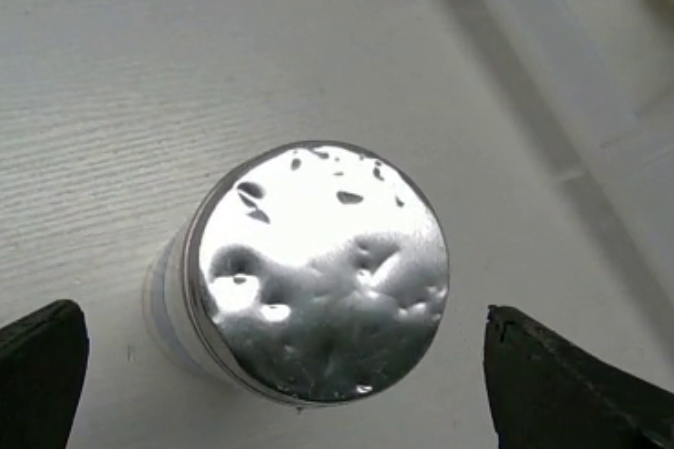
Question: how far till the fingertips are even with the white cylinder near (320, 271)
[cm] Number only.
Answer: 0.9

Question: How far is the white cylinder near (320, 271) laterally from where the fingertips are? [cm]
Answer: right 0.8

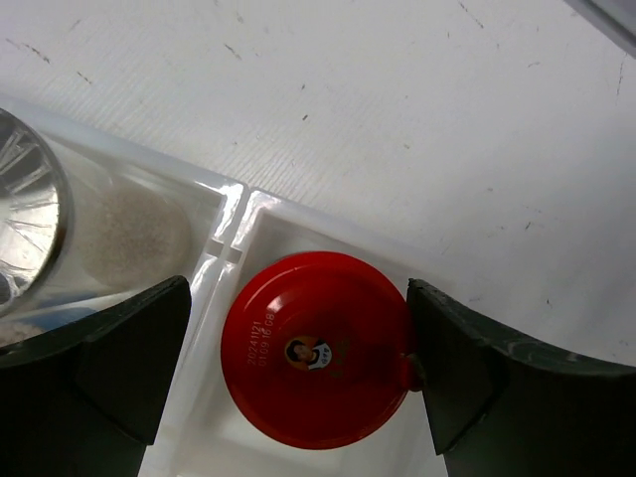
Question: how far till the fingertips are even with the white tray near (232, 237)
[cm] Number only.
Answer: 4.0

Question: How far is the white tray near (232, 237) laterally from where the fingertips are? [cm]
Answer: left 3.3

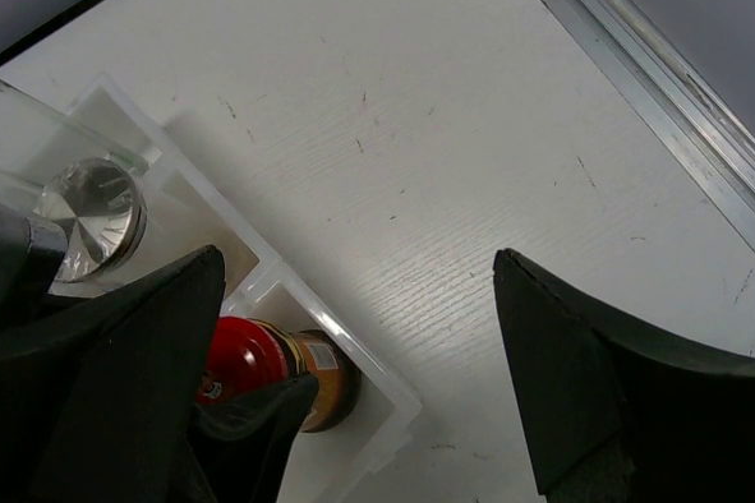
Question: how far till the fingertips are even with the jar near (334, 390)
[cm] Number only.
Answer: 1.7

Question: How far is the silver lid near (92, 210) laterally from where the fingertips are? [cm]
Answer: left 14.6

